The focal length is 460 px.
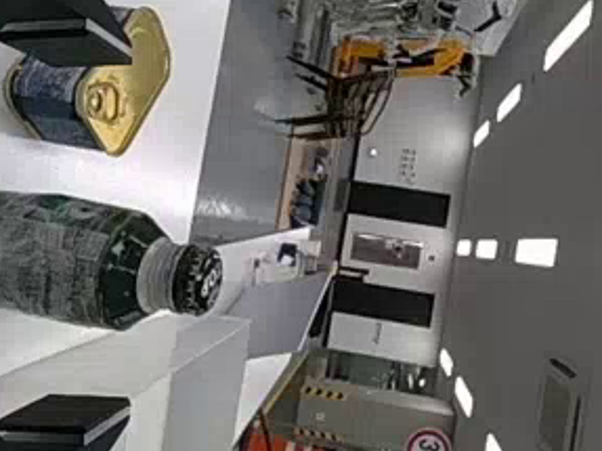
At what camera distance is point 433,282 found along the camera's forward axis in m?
7.459

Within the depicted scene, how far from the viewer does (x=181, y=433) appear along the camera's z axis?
52.5 centimetres

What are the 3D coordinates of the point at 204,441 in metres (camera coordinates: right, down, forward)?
(-0.107, 0.244, 0.521)

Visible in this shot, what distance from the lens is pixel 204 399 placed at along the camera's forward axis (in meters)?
0.524

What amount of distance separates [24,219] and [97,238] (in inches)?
1.63

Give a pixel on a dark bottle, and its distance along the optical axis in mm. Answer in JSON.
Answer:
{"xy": [63, 256], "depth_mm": 237}

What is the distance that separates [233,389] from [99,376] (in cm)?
22.7

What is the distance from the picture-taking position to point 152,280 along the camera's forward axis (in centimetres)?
24.0

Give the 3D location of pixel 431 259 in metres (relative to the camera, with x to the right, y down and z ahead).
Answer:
(2.177, 0.561, 7.388)

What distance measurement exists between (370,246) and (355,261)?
341mm

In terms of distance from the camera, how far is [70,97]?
0.267 meters

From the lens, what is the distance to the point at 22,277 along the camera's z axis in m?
0.242

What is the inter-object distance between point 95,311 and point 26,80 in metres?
0.139

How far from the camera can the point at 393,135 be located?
724.5 centimetres

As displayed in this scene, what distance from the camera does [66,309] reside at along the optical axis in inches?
9.44
